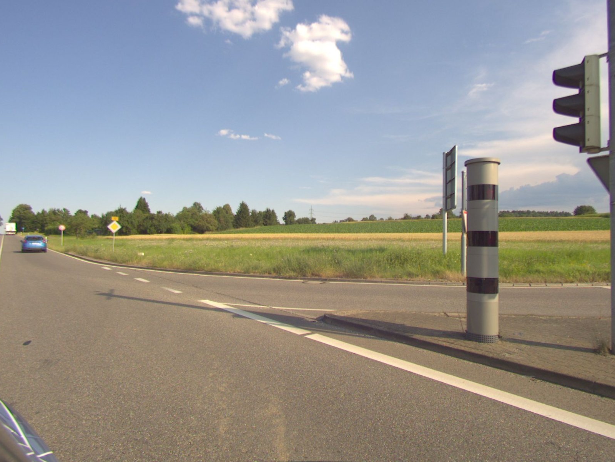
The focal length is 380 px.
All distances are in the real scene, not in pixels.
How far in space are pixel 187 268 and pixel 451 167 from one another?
1182 centimetres

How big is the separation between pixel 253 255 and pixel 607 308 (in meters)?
14.4

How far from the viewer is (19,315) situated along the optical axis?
742 centimetres

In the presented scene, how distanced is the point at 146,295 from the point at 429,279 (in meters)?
8.61

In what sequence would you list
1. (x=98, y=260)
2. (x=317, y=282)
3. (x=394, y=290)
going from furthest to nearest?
1. (x=98, y=260)
2. (x=317, y=282)
3. (x=394, y=290)

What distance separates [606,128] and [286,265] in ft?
35.7

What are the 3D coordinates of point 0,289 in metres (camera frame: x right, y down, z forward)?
(-8.61, 1.60, 11.02)

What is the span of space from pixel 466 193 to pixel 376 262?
3.75 m

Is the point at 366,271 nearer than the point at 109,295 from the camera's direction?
No

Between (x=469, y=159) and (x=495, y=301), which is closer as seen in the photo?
(x=469, y=159)

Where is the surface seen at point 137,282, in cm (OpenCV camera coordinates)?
(-550, 162, 1258)

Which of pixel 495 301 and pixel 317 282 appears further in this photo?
pixel 317 282

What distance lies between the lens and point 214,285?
12.0 metres

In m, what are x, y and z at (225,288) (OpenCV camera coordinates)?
(-2.35, 1.61, 11.14)

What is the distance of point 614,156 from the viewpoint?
15.4 ft

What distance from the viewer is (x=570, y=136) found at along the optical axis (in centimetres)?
487

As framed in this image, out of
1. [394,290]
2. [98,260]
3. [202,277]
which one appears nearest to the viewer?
[394,290]

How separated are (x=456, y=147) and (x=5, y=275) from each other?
18504 mm

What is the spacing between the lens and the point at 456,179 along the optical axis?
49.9 ft

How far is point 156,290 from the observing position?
35.0 feet

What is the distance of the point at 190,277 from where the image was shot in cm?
1421

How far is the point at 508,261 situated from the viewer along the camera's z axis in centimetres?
1515

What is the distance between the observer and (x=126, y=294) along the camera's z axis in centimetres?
1019
